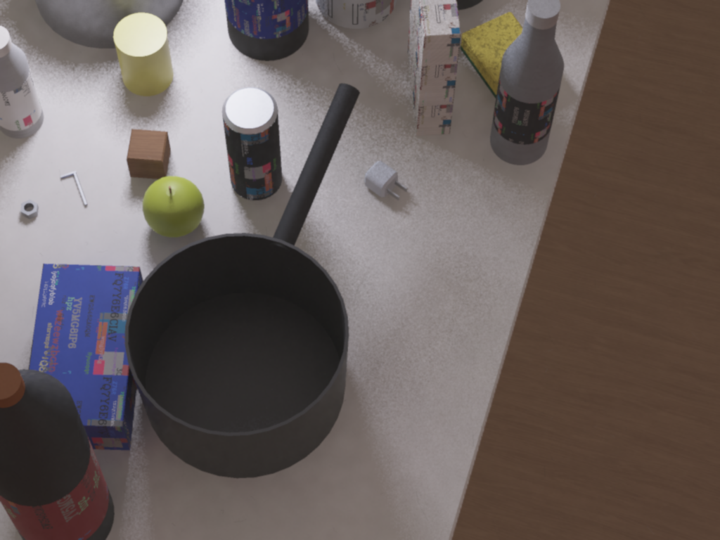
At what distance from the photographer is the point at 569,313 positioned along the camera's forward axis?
258.4 centimetres

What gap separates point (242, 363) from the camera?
151.0 cm

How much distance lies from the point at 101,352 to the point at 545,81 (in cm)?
48.8

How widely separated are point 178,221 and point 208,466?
0.249 m

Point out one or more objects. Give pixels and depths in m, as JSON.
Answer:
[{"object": "nut", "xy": [27, 205], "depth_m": 1.588}]

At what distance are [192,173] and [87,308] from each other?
0.210m

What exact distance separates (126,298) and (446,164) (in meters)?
0.365

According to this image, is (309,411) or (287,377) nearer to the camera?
(309,411)

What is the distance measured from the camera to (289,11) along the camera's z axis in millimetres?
1613

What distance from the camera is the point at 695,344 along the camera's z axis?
2.561 metres

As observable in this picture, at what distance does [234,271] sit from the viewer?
1507 mm

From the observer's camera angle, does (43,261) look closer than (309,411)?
No

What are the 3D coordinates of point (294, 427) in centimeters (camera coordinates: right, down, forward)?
(-5.7, 13.8, 138.2)

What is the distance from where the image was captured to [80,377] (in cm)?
144.2

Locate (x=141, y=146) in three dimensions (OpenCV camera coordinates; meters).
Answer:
(-0.220, -0.124, 1.583)

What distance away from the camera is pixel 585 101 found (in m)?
2.776

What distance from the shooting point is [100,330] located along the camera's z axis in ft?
4.804

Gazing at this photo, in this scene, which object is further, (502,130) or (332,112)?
(502,130)
